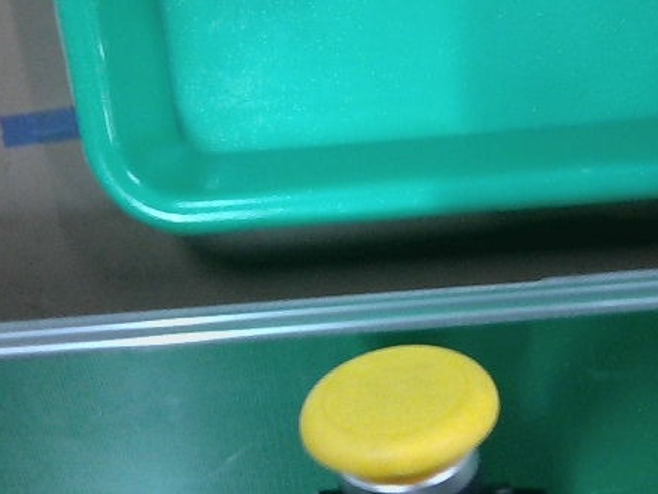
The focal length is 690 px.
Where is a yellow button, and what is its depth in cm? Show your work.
Pixel: (397, 412)
Opposite edges: (302, 414), (497, 414)
Size in the image = 497 − 302 = 195 px
Real size ≈ 4.0 cm
Distance from the camera = focal length × real size / size in the image = 690 × 4.0 / 195 = 14.2 cm
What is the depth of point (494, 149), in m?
0.235
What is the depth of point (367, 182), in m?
0.227
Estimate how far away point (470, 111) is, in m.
0.239
